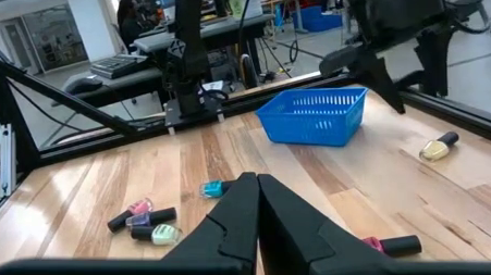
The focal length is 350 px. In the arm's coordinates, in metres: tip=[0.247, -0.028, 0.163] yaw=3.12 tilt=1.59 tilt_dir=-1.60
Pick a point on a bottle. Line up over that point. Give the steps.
Bottle: at (163, 235)
Where the gripper would land: below the picture
Error right in the picture ~ -0.123 m
Error up in the picture ~ 0.237 m
Picture right, in the arm's axes = (cos(yaw), sin(yaw)) = (cos(3.12), sin(3.12)) = (-1.000, 0.022)
Picture up, in the arm's axes = (-sin(yaw), cos(yaw)) = (-0.022, -1.000)
Move = error right * picture right + error up * picture up = -0.123 * (-1.000, 0.022) + 0.237 * (-0.022, -1.000) = (0.118, -0.240) m
Goal = tip + move = (0.247, -0.028) + (0.118, -0.240) = (0.365, -0.268) m
Distance to move = sqrt(0.118**2 + (-0.240)**2) = 0.267 m
Lined up before moving (within 0.02 m)? 0.267 >= 0.02, so no
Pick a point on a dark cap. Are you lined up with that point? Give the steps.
Dark cap: at (142, 233)
Where the gripper would land: below the picture
Error right in the picture ~ -0.151 m
Error up in the picture ~ 0.250 m
Picture right, in the arm's axes = (cos(yaw), sin(yaw)) = (cos(3.12), sin(3.12)) = (-1.000, 0.022)
Picture up, in the arm's axes = (-sin(yaw), cos(yaw)) = (-0.022, -1.000)
Move = error right * picture right + error up * picture up = -0.151 * (-1.000, 0.022) + 0.250 * (-0.022, -1.000) = (0.145, -0.253) m
Goal = tip + move = (0.247, -0.028) + (0.145, -0.253) = (0.392, -0.281) m
Distance to move = sqrt(0.145**2 + (-0.253)**2) = 0.292 m
Lined up (within 0.02 m)? 0.292 >= 0.02, so no
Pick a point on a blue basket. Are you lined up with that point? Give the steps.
Blue basket: at (308, 115)
Where the gripper would land: below the picture
Error right in the picture ~ 0.085 m
Error up in the picture ~ 0.396 m
Picture right, in the arm's axes = (cos(yaw), sin(yaw)) = (cos(3.12), sin(3.12)) = (-1.000, 0.022)
Picture up, in the arm's axes = (-sin(yaw), cos(yaw)) = (-0.022, -1.000)
Move = error right * picture right + error up * picture up = 0.085 * (-1.000, 0.022) + 0.396 * (-0.022, -1.000) = (-0.094, -0.394) m
Goal = tip + move = (0.247, -0.028) + (-0.094, -0.394) = (0.153, -0.422) m
Distance to move = sqrt((-0.094)**2 + (-0.394)**2) = 0.405 m
Lined up (within 0.02 m)? 0.405 >= 0.02, so no
